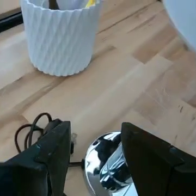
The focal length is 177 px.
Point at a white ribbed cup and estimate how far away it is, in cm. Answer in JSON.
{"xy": [60, 35], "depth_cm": 24.1}
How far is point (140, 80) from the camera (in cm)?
32.6
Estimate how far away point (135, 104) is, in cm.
29.3
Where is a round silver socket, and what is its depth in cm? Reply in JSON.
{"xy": [109, 163], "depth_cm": 21.6}
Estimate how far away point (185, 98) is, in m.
0.308
